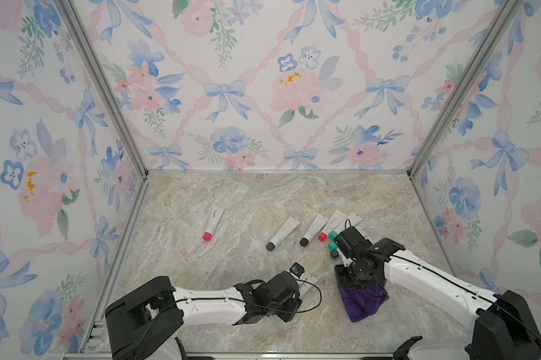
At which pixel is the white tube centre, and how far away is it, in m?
(292, 223), 1.062 m
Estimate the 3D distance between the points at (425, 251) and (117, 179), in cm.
116.1
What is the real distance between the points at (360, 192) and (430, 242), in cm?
30.8
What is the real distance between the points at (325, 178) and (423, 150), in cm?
41.1
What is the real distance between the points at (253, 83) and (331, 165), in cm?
50.7
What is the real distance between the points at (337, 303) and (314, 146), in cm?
61.8
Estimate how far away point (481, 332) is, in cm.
42.5
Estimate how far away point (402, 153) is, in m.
1.20
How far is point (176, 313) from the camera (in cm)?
46.5
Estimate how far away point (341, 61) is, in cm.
90.6
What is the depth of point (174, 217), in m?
1.08
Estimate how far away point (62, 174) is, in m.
0.76
